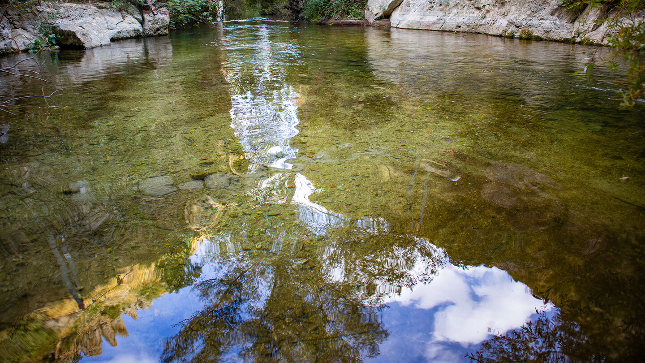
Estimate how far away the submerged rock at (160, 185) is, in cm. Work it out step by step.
Edges: (143, 188), (173, 182)
Real span ~ 18.9 cm
Apparent span = sqrt((173 - 143)**2 + (188 - 182)**2) = 31 px
Focal length ~ 330 px
Depth = focal length * real span / apparent span = 330 * 18.9 / 31 = 201.2 cm
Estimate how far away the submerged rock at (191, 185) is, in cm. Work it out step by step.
Edges: (178, 186), (203, 184)
Real span ~ 15.8 cm
Apparent span = sqrt((203 - 178)**2 + (186 - 184)**2) = 25 px
Depth = focal length * real span / apparent span = 330 * 15.8 / 25 = 208.6 cm
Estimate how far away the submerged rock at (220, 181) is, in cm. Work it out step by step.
Edges: (204, 177), (236, 177)
Real span ~ 20.2 cm
Apparent span = 236 - 204 = 32 px
Depth = focal length * real span / apparent span = 330 * 20.2 / 32 = 208.3 cm
